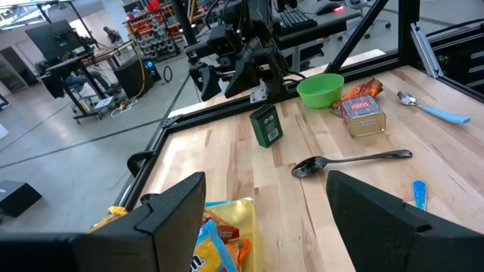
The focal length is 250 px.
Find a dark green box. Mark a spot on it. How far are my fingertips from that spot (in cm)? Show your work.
Where the fingertips would meet: at (267, 181), depth ≈ 11.0 cm
Dark green box: at (266, 125), depth ≈ 53.8 cm
Ahead = object depth − fingertip depth = 53.8 − 11.0 = 42.8 cm
Right of the fingertips ≈ 3.9 cm
Down from the fingertips ≈ -4.8 cm
Distance = √(ahead² + right² + down²) = √(42.8² + 3.9² + (-4.8)²) = 43.2 cm
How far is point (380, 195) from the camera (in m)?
0.08
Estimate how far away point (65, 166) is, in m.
3.10
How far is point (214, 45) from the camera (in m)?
0.47
